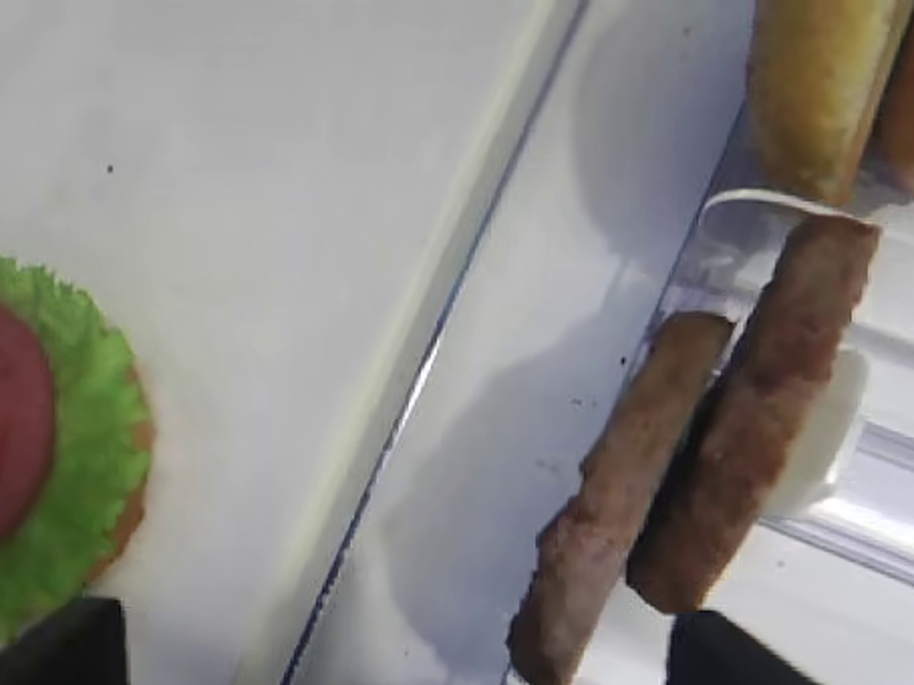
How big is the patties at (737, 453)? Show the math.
Real size ≈ 8.3 cm
Edges: (660, 609), (852, 224)
Size in the image = √((852 − 660)² + (609 − 224)²) = 430 px
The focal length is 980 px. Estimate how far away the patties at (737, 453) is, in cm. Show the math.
Distance = focal length × real size ÷ size in the image = 980 × 8.3 ÷ 430 = 18.9 cm
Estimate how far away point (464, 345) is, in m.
0.28
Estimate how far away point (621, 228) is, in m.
0.28
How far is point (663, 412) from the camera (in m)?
0.18
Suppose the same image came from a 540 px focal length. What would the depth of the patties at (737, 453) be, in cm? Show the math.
Distance = focal length × real size ÷ size in the image = 540 × 8.3 ÷ 430 = 10.4 cm
